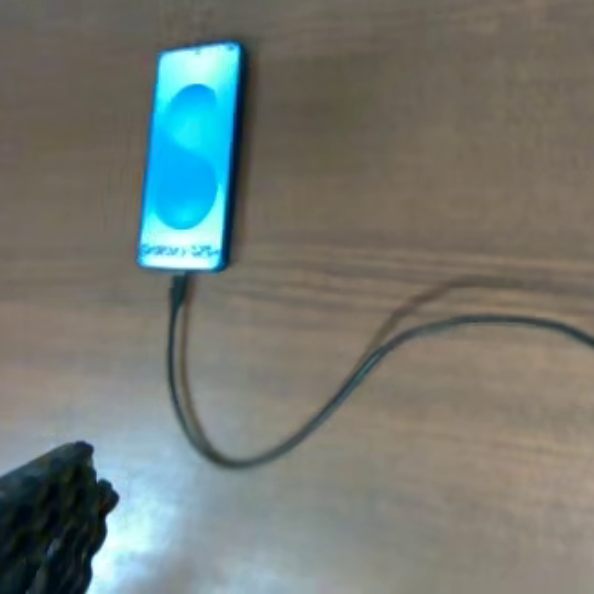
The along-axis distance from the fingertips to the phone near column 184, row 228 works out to 31 cm.
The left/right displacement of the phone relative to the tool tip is 14 cm left.
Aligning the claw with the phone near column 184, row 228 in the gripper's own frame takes 14 cm left and 7 cm down.
